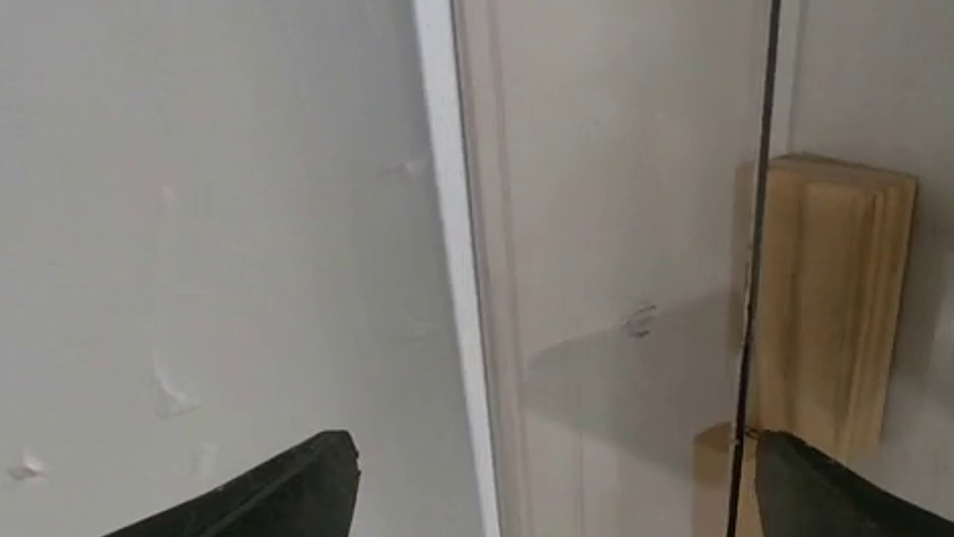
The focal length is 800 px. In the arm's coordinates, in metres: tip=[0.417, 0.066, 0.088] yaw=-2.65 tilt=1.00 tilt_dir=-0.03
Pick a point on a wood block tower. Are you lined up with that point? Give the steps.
Wood block tower: at (831, 309)
Where the gripper would land if lowered straight down: (788, 352)
Error right in the picture ≈ 0.016 m
Error up in the picture ≈ 0.020 m
Picture right, in the arm's axes = (cos(yaw), sin(yaw)) = (cos(-2.65), sin(-2.65)) = (-0.882, -0.472)
Picture up, in the arm's axes = (-sin(yaw), cos(yaw)) = (0.472, -0.882)
Move = error right · picture right + error up · picture up = 0.016 · (-0.882, -0.472) + 0.020 · (0.472, -0.882) = (-0.005, -0.025) m
Target = tip + move = (0.417, 0.066) + (-0.005, -0.025) = (0.412, 0.041) m
Distance to move = √((-0.005)² + (-0.025)²) = 0.025 m
Lined up (within 0.02 m)? 0.025 ≥ 0.02, so no
